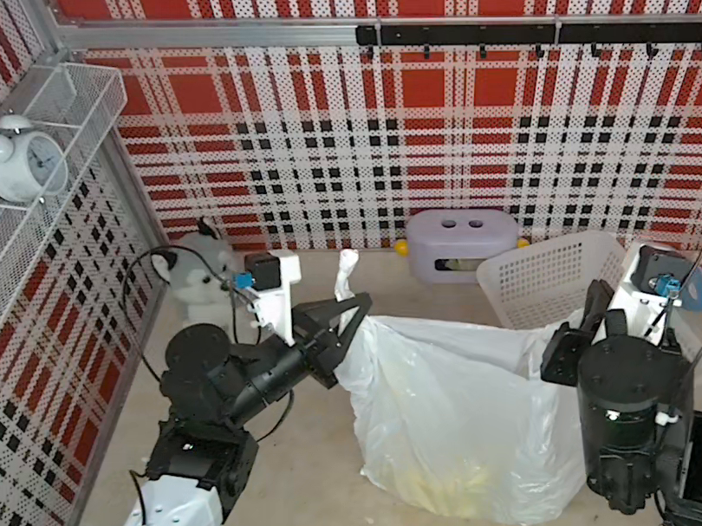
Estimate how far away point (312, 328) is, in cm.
63.0
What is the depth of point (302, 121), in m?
1.060
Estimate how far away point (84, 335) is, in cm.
100.7
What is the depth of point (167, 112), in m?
1.030
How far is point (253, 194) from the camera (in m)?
1.175
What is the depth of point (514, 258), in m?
1.103
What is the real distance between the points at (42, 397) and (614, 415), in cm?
84.5
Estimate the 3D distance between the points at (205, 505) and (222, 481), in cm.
3.0
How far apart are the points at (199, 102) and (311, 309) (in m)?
0.551
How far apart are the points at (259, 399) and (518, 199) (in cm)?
73.4
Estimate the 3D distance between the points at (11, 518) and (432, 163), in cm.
82.5
